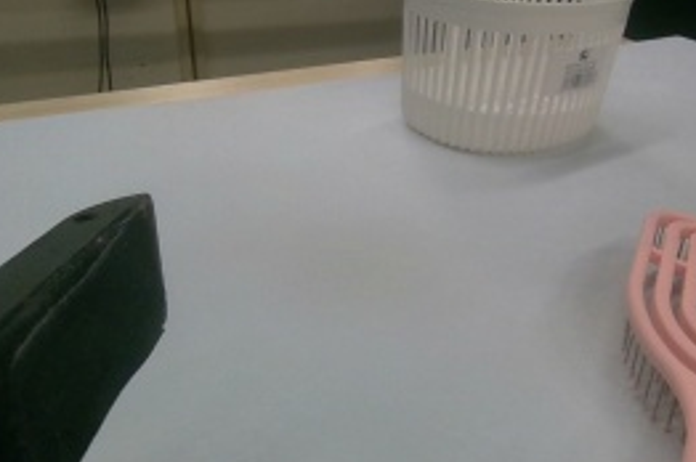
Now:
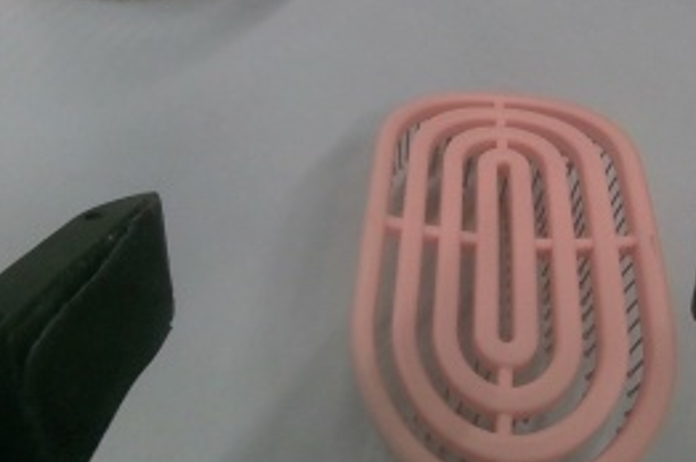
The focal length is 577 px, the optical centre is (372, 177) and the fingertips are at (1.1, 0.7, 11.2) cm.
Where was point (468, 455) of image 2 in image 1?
out of view
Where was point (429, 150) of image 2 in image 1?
[678, 235]
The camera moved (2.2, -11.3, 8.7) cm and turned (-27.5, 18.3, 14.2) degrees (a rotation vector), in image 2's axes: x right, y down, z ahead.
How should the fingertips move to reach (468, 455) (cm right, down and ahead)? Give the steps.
In image 1: out of view, so can't triangulate
Depth ≈ 12.2 cm
Right of the camera = (x - centre x) * depth / focal length = (468 - 372) * 12.2 / 577 = 2.0 cm
Down from the camera = (y - centre y) * depth / focal length = (455 - 177) * 12.2 / 577 = 5.9 cm
Offset = (right, down, depth) - fingertips = (2.0, 5.9, 12.2) - (1.1, 0.7, 11.2) = (0.9, 5.2, 1.0) cm
Between the fingers? no
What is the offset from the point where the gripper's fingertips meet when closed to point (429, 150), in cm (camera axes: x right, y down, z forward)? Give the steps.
In image 1: (678, 235)
Lens distortion: small
With the camera's turn undone = (678, 235) rotated by (27.5, -18.3, -14.2) degrees = (456, -99)
Shift in y = -99 - 150 = -249 px
Pixels from centre = -99 - 177 = -276 px
Depth = (focal length * move down - pixels from centre * move ahead) / shift = (577 * (-11.3) - (-276) * 8.7) / (-249) = (-6520.1 - (-2401.2)) / (-249) = -4118.9 / (-249) = 16.5 cm
Right of the camera = (x - centre x) * depth / focal length = (429 - 372) * 16.5 / 577 = 1.6 cm
Down from the camera = (y - centre y) * depth / focal length = (150 - 177) * 16.5 / 577 = -0.8 cm
Offset = (right, down, depth) - fingertips = (1.6, -0.8, 16.5) - (1.1, 0.7, 11.2) = (0.5, -1.5, 5.3) cm
Between the fingers? no
